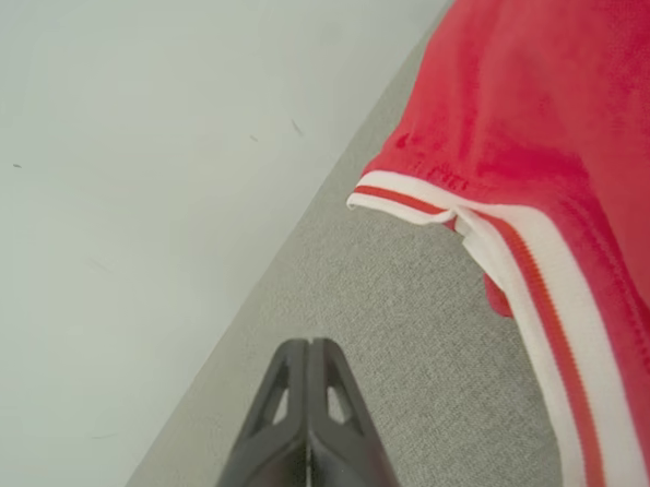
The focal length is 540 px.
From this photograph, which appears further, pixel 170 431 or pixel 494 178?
pixel 170 431

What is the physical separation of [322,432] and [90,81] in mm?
553

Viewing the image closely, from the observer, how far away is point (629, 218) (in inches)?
3.69

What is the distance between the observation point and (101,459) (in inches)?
32.72

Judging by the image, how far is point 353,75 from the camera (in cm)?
56.8

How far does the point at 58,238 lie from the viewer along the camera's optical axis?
2.054 ft

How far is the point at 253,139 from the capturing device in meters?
0.591

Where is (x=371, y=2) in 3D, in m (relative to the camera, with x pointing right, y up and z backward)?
(0.045, 0.229, -0.534)

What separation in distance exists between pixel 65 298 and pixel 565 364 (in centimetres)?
68.1

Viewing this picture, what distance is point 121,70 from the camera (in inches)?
21.32

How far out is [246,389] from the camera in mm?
368

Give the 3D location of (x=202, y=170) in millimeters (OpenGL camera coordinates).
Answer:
(-135, 79, -602)

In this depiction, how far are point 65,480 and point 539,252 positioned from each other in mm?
964

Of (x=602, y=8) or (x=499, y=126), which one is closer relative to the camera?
(x=602, y=8)

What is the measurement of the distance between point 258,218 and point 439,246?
1.373 feet

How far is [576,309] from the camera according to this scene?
0.106m

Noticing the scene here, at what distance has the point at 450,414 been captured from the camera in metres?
0.194

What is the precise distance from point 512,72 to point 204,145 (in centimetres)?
49.8

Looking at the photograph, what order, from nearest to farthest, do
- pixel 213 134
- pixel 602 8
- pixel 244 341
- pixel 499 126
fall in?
pixel 602 8 < pixel 499 126 < pixel 244 341 < pixel 213 134

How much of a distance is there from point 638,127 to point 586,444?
0.060 metres

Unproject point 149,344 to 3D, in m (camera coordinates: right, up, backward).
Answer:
(-0.241, -0.138, -0.721)

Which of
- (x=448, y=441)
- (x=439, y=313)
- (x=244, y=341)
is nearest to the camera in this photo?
(x=448, y=441)

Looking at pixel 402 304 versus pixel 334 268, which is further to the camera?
pixel 334 268
